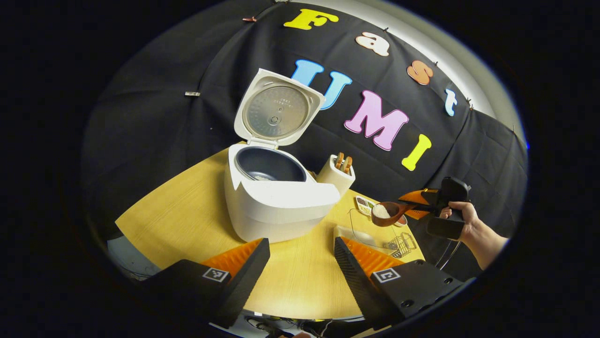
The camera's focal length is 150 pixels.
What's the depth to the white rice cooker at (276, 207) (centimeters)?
Somewhere near 23.2 centimeters.
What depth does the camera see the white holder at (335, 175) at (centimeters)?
Its depth is about 55.6 centimeters.
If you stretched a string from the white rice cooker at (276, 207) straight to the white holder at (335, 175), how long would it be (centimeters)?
Roughly 36.9 centimeters.
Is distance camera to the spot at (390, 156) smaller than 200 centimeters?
Yes.
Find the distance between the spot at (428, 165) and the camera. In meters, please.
The camera is 0.781 meters from the spot at (428, 165).
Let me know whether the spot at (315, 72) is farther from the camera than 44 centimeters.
Yes.
